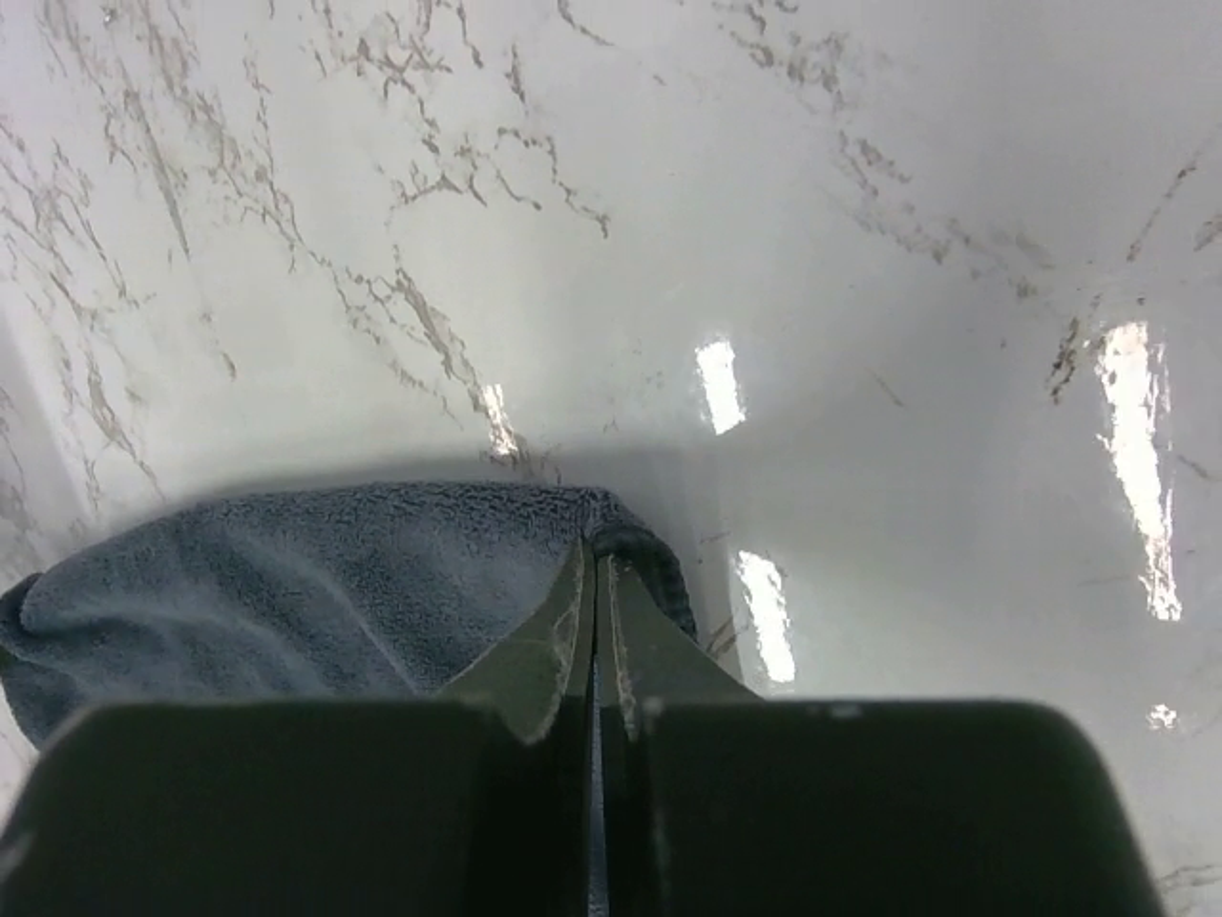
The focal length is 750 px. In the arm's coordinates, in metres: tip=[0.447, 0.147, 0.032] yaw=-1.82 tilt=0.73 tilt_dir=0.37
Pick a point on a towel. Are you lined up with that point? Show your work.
Towel: at (371, 591)
Going straight down, the gripper lands at: (631, 537)
Offset right in the image ≈ -0.079 m
Offset up in the image ≈ -0.031 m
Image right, in the arm's axes = (cos(yaw), sin(yaw)) = (cos(-1.82), sin(-1.82)) = (-0.247, -0.969)
Image up, in the arm's axes = (-sin(yaw), cos(yaw)) = (0.969, -0.247)
Move = offset right × image right + offset up × image up = -0.079 × (-0.247, -0.969) + (-0.031) × (0.969, -0.247) = (-0.011, 0.084) m
Goal = tip + move = (0.447, 0.147) + (-0.011, 0.084) = (0.436, 0.231) m
Distance to move = √((-0.011)² + 0.084²) = 0.085 m
Lined up (within 0.02 m)? 0.085 ≥ 0.02, so no
